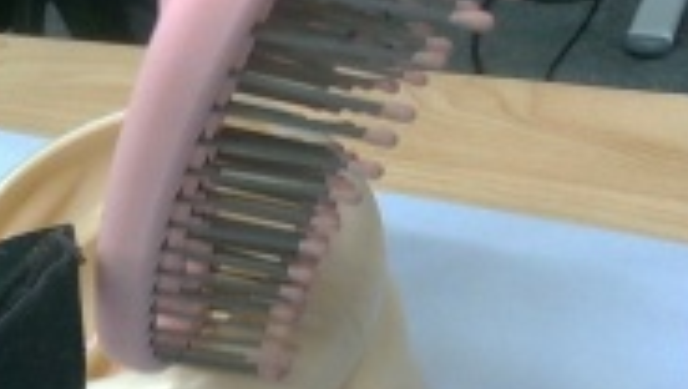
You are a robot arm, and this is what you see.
Pixel (607, 274) appears at a camera distance of 25.5 cm.
Measured point to point, pixel (353, 297) and pixel (446, 114) are 20.6 cm apart.
The camera depth at pixel (435, 289) is 26.4 cm.
